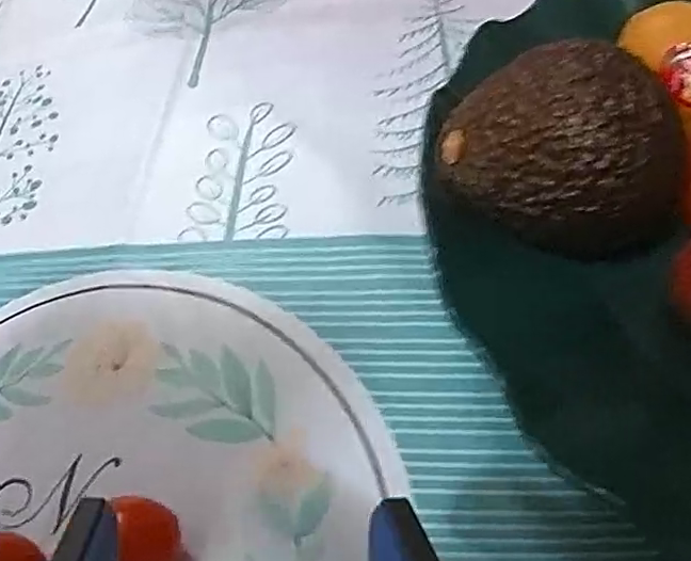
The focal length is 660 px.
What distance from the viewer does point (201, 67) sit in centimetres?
27.7

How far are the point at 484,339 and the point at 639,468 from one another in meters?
0.049

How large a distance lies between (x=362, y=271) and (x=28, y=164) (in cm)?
16.1

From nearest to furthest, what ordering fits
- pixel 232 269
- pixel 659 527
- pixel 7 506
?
1. pixel 659 527
2. pixel 7 506
3. pixel 232 269

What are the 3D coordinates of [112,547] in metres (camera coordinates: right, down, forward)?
(-0.040, 0.047, 0.102)

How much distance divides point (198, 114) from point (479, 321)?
155 mm

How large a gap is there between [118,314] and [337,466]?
0.091 m

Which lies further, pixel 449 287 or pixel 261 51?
pixel 261 51

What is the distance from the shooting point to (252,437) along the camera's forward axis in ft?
0.577

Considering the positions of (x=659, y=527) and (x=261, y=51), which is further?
(x=261, y=51)

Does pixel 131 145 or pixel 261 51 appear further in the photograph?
pixel 261 51

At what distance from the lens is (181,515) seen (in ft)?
0.542

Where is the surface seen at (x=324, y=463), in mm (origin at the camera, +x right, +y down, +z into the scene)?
(-5, 49, 170)

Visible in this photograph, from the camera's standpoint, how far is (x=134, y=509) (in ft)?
0.483

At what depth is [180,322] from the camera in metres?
0.201

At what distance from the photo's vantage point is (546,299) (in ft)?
0.576

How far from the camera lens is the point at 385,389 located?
0.590ft

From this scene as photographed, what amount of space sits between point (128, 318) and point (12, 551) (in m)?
0.087

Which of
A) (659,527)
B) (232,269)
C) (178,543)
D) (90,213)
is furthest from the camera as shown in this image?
(90,213)

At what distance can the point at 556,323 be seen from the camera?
0.170m

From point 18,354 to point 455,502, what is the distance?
15.1cm

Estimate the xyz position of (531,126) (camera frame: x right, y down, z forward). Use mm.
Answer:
(47, -39, 156)

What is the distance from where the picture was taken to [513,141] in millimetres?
159
